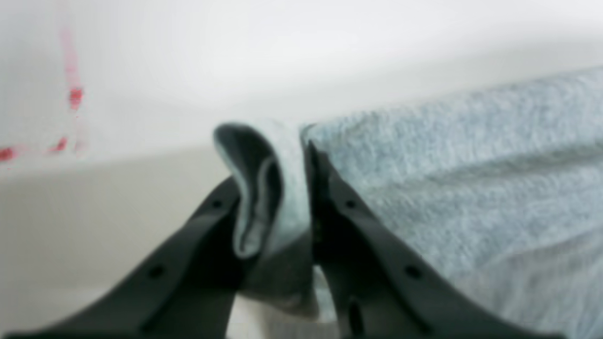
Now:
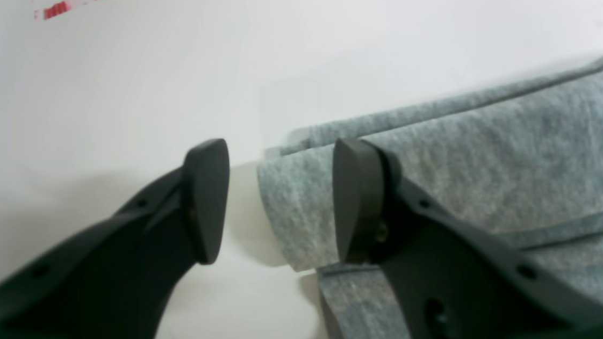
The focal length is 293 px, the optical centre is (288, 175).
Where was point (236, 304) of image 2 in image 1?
out of view
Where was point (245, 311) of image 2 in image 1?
out of view
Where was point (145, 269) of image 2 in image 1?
on the gripper
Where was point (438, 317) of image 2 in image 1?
on the gripper
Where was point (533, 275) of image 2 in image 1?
on the gripper
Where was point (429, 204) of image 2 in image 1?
on the gripper
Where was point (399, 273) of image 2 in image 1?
on the gripper
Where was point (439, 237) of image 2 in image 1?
on the gripper
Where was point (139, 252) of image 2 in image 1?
on the gripper
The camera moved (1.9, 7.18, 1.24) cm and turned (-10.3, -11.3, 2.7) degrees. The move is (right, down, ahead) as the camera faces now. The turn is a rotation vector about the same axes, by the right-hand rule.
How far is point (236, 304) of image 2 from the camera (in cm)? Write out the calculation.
In image 1: out of view, so can't triangulate
Estimated depth ~ 19.6 cm
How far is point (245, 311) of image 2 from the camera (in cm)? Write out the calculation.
In image 1: out of view, so can't triangulate
Estimated depth ~ 19.5 cm
